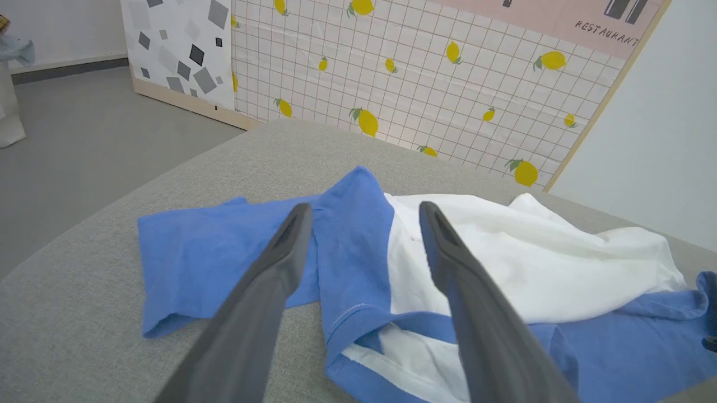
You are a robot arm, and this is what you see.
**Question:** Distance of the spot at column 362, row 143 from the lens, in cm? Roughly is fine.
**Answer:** It's 49 cm away.

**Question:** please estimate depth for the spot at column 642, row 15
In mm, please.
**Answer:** Roughly 666 mm.

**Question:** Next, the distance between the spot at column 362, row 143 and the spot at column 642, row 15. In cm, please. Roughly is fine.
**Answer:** It comes to 86 cm.

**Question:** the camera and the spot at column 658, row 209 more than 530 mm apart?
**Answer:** Yes

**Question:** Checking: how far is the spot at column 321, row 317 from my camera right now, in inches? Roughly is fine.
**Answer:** Close to 8 in.

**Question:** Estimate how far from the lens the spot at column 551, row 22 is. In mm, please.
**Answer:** I'd estimate 733 mm.

